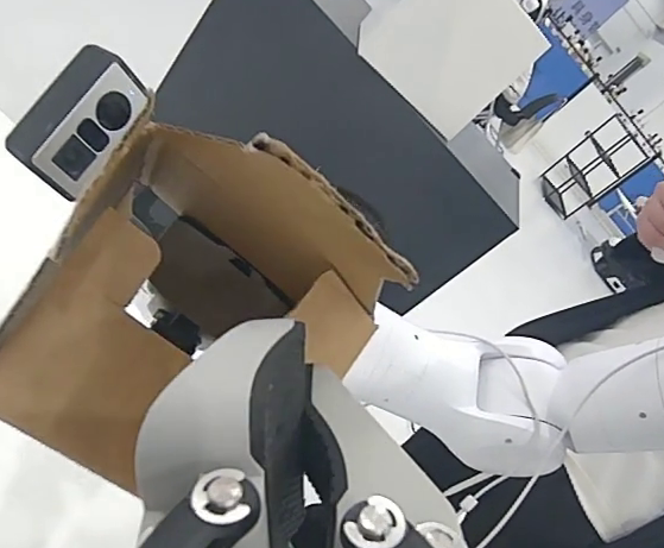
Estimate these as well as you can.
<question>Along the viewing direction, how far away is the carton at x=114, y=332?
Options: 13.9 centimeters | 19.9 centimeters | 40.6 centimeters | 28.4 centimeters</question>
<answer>13.9 centimeters</answer>
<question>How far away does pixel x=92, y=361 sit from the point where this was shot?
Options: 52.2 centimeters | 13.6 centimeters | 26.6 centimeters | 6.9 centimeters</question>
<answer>13.6 centimeters</answer>
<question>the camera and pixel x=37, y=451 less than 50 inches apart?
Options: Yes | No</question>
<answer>Yes</answer>
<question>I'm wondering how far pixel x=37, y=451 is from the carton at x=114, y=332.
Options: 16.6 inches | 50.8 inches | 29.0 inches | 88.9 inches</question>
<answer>16.6 inches</answer>
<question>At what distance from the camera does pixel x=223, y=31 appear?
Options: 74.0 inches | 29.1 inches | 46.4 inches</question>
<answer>46.4 inches</answer>
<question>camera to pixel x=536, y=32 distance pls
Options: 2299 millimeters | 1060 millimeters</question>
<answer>1060 millimeters</answer>
